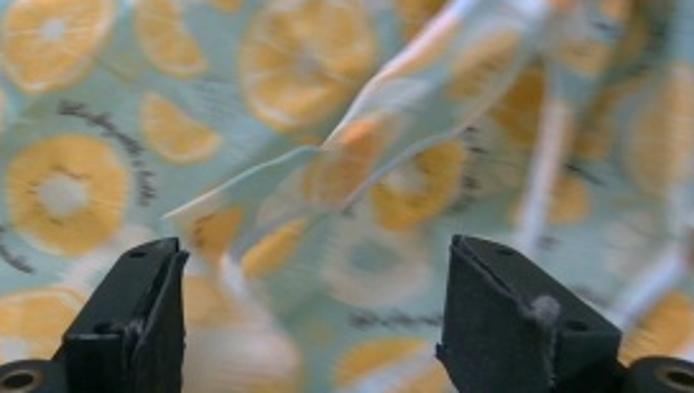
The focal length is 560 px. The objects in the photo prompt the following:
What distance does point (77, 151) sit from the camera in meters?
0.19

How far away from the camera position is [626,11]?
254 millimetres

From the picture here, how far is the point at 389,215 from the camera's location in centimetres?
20.6

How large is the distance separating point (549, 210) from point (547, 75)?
0.05 m

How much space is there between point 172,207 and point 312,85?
0.07 m

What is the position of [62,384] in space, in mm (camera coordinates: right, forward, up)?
(-35, 62, -23)

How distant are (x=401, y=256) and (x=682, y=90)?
0.14 m

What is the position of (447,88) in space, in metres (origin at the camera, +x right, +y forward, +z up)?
(0.031, 0.185, 0.034)

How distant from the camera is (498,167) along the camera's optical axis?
228 millimetres

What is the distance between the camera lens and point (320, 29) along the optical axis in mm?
203

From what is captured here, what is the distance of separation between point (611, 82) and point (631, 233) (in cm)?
6.5

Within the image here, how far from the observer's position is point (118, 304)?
7.6 cm

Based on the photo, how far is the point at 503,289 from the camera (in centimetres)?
9.0

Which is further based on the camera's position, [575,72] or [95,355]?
[575,72]

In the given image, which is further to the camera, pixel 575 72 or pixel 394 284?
pixel 575 72

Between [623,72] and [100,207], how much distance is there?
219mm

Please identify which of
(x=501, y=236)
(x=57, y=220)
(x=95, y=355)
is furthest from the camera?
(x=501, y=236)

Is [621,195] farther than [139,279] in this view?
Yes

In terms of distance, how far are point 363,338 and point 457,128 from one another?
79 mm

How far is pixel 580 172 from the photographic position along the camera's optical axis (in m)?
0.24

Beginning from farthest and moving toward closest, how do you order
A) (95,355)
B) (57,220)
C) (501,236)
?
(501,236) → (57,220) → (95,355)

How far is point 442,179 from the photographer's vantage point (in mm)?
217

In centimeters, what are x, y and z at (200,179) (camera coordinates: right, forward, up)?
(-5.1, 18.8, 0.6)
